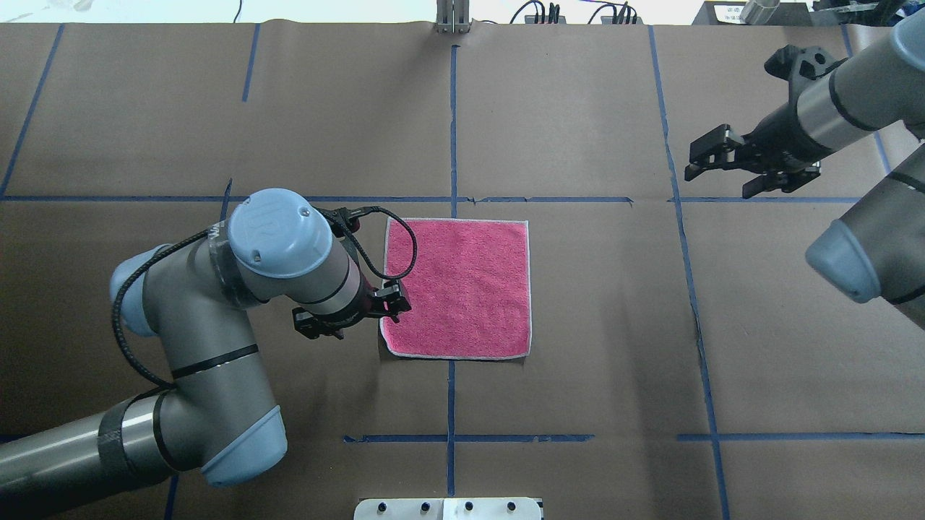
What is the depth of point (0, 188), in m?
0.90
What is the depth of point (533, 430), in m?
0.76
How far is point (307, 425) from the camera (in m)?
0.76
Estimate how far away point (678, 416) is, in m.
0.77
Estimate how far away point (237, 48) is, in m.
1.02
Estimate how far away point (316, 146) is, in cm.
93.5
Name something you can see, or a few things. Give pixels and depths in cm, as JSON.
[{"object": "aluminium frame post", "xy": [452, 15], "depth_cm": 98.9}, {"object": "metal cylinder weight", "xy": [755, 12], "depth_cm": 107.9}]
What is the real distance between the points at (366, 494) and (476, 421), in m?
0.19
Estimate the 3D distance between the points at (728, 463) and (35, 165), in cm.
126.0
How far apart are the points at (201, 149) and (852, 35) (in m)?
1.31
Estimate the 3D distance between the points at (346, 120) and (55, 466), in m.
0.70
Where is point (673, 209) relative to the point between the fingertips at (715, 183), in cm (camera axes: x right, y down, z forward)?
1.7, 1.7, 18.6
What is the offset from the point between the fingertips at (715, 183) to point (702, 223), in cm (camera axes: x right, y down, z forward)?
6.4, 4.3, 17.8
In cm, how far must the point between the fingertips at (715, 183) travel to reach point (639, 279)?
20.7
